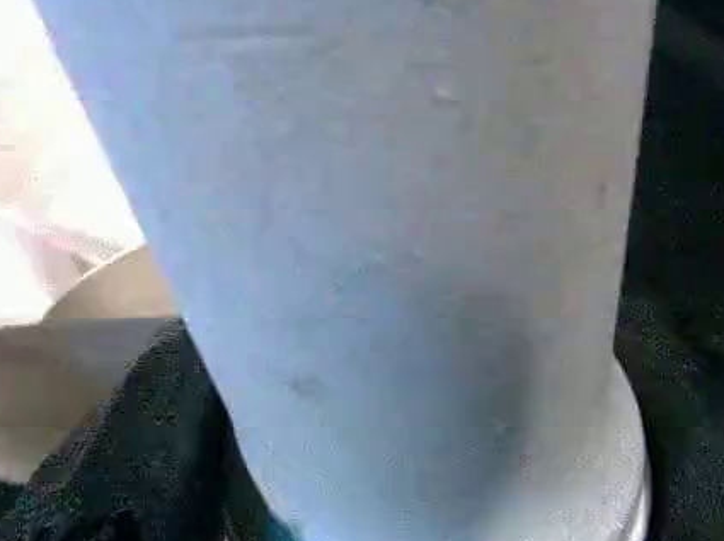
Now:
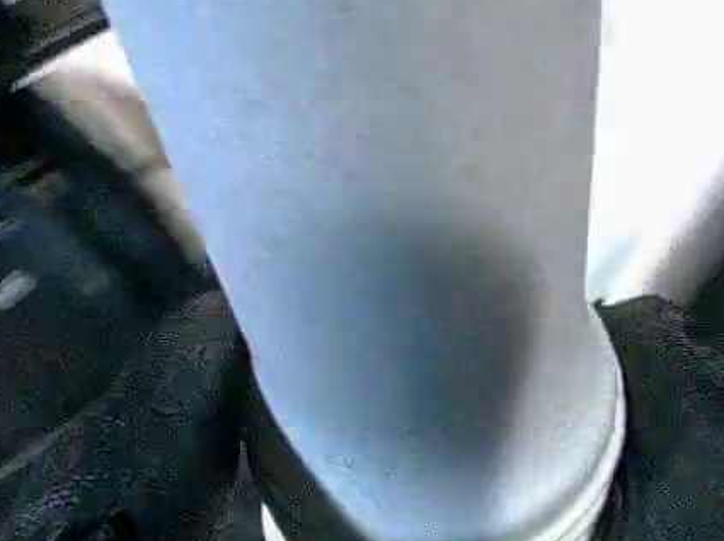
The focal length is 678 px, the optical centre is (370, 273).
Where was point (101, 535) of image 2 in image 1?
on the gripper
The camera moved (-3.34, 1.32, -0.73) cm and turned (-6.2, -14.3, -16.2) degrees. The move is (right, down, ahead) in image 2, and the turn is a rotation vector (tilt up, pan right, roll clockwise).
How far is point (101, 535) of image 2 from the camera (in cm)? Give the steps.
Same point in image 1: it moves with the camera, so can't triangulate
Depth: about 6.2 cm
